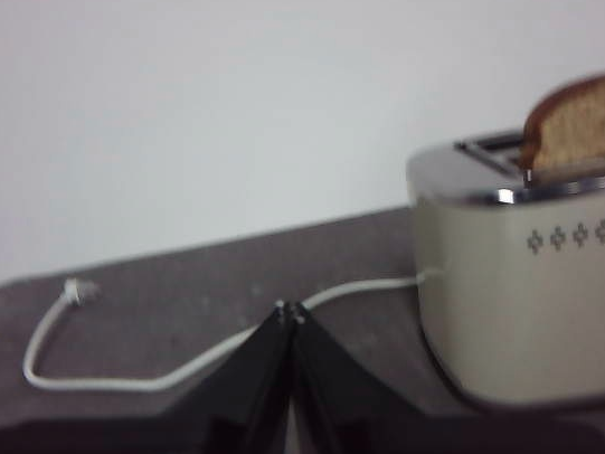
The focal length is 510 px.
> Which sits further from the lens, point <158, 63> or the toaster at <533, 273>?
point <158, 63>
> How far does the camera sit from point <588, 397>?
about 353mm
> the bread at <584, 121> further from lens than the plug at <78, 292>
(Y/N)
N
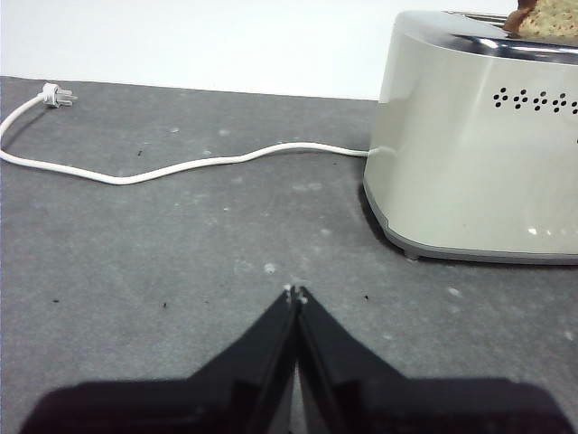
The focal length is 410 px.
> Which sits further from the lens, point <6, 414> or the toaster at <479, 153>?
the toaster at <479, 153>
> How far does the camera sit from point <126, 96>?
about 664mm
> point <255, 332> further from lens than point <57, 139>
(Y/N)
N
